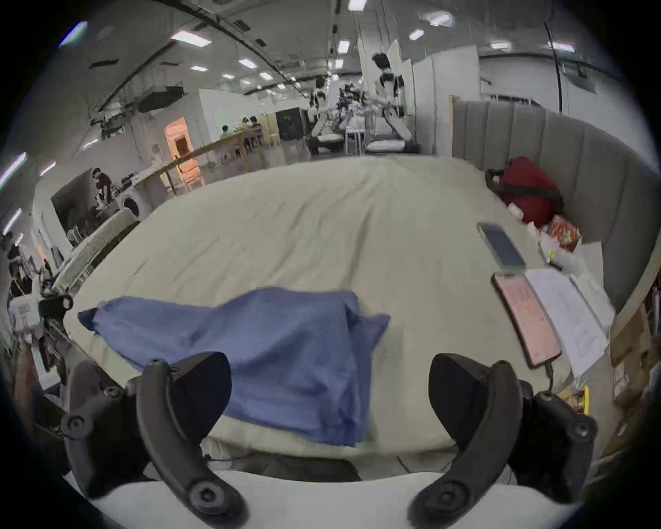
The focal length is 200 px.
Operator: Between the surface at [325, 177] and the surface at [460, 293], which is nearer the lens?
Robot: The surface at [460, 293].
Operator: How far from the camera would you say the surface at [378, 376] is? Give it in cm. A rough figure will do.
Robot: ~19 cm.
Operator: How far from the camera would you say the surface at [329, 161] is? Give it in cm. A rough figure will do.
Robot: ~94 cm.
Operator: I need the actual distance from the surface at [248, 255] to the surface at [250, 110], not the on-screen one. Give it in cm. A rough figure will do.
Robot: ~794 cm.
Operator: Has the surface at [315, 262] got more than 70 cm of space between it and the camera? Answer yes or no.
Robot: No.
